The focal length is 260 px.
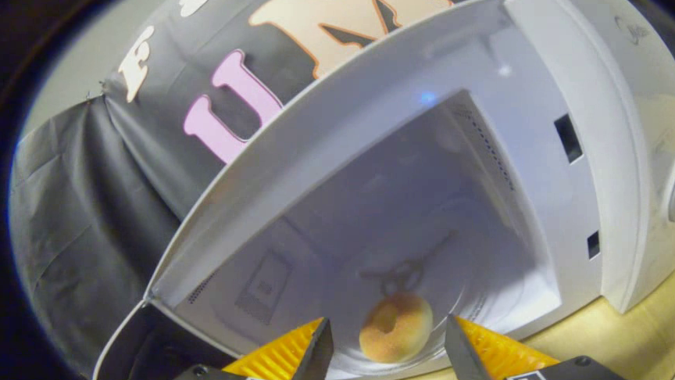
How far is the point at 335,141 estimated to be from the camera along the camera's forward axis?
8.7cm

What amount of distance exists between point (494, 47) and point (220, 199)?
12.8 cm

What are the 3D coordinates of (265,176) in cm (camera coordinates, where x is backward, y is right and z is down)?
(-9.5, -2.8, -0.6)

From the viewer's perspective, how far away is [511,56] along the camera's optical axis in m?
0.064

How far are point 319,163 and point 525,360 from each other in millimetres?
129

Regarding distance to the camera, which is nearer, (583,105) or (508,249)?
(583,105)

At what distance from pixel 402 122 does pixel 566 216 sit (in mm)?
96

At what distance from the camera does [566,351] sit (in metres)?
0.092

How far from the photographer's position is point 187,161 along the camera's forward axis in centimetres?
61.8

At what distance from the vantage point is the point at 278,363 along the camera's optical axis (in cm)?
8.5

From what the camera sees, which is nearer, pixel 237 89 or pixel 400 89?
pixel 400 89

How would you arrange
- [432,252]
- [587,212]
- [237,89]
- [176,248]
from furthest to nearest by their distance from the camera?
1. [237,89]
2. [432,252]
3. [176,248]
4. [587,212]

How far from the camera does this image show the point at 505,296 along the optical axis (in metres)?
0.148

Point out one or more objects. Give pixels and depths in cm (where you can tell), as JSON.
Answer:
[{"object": "microwave", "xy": [588, 124], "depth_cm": 5.9}, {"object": "doughnut", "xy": [395, 328]}, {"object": "glass plate", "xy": [442, 299]}]

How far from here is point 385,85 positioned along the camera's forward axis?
0.076m

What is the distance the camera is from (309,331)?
119 millimetres

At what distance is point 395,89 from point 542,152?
6.6 centimetres

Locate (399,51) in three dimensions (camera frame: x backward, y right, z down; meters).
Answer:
(-0.071, 0.018, -0.053)
